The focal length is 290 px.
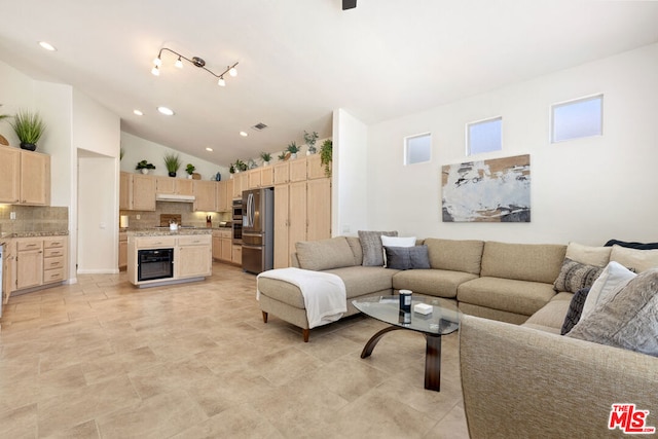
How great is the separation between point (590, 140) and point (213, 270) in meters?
6.67

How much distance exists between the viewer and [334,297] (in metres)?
2.96

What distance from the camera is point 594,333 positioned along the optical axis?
0.97m

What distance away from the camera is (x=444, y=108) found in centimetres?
422

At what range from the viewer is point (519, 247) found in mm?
3357

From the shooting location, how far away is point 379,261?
4.07 metres

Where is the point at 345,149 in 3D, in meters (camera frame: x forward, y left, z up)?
(4.71, -0.27, 1.12)

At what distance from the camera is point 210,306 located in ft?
12.5

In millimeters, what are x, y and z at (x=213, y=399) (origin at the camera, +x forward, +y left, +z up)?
(1822, 718, -1116)

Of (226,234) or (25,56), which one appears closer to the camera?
(25,56)

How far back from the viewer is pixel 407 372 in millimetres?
2168

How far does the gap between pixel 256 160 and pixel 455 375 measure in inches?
255

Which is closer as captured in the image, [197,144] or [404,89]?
[404,89]

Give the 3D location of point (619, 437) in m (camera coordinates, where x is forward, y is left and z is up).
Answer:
(0.77, -0.76, -0.57)

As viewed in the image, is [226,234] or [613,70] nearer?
[613,70]

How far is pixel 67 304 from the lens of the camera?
387cm

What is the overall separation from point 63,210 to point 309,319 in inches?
202

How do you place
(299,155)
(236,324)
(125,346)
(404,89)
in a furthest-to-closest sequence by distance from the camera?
(299,155), (404,89), (236,324), (125,346)

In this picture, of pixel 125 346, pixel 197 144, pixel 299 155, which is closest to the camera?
pixel 125 346

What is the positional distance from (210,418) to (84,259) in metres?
6.18

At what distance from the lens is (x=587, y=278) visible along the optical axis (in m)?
2.56

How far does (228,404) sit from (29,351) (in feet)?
6.64

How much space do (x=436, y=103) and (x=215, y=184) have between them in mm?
6115
